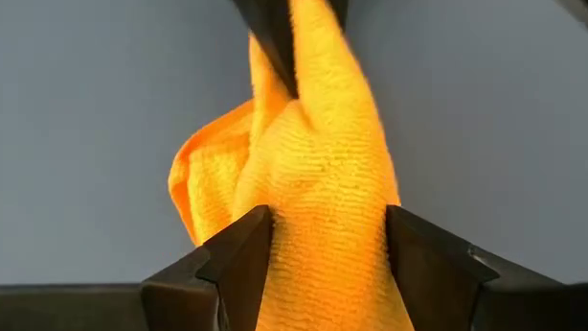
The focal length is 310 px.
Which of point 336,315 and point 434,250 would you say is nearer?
point 434,250

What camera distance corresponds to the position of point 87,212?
161 mm

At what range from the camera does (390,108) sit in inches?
5.69

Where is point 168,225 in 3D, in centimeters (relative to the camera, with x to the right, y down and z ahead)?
(-6.2, 3.0, 15.4)

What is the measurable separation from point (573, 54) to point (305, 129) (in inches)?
4.98

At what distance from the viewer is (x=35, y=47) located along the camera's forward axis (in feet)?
0.581

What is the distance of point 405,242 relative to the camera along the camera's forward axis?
3.38 inches

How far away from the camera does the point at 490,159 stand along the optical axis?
0.136 m

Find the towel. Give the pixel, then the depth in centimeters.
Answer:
(313,192), 10.9 centimeters

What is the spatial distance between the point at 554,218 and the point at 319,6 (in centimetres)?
13.1

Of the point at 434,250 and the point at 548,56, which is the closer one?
the point at 434,250

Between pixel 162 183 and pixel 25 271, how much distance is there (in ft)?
0.290

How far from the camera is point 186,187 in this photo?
14.6 cm

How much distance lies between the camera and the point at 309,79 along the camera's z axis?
0.382ft

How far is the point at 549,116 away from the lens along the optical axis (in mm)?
134

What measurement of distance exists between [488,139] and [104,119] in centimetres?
19.1

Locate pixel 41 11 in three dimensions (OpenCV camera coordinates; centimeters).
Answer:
(-14.6, -8.9, 17.9)

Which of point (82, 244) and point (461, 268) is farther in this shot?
point (82, 244)
